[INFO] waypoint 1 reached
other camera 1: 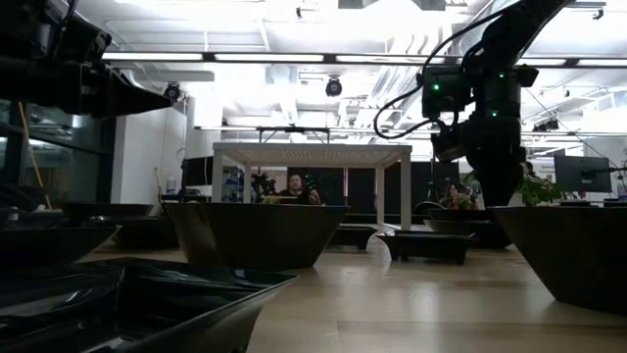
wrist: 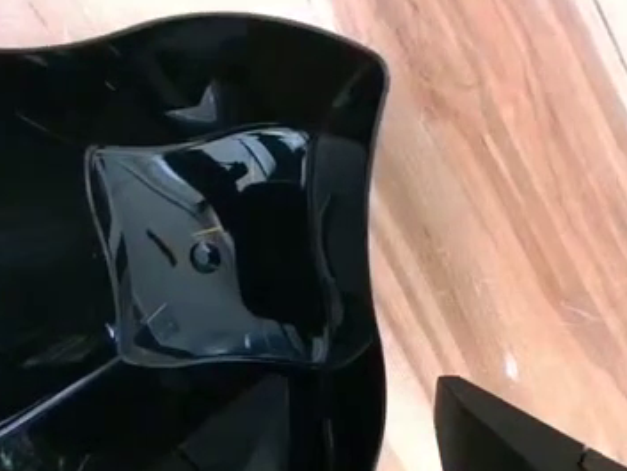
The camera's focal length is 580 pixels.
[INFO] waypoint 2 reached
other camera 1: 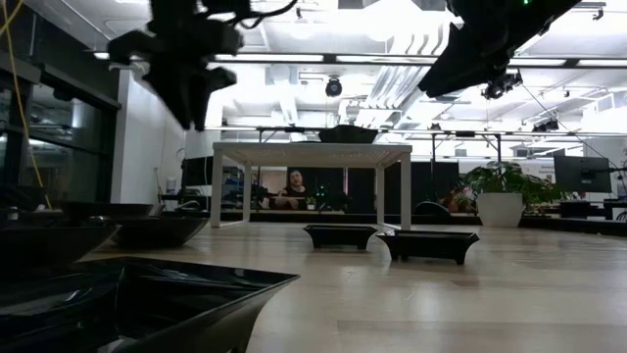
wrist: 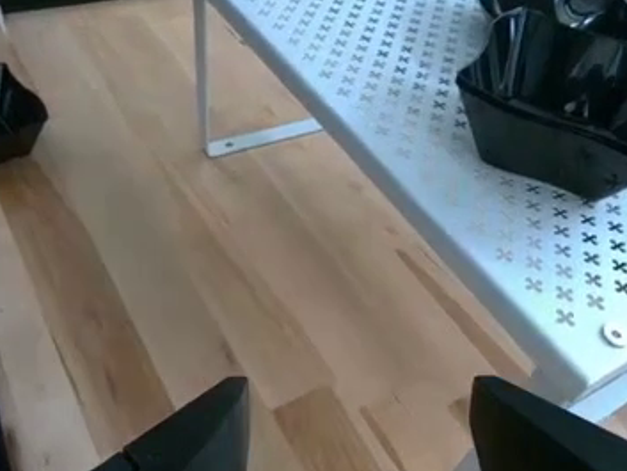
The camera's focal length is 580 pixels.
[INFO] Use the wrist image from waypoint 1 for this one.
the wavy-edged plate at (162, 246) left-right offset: 0.05 m to the left
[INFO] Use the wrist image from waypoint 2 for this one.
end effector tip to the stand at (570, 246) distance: 0.15 m
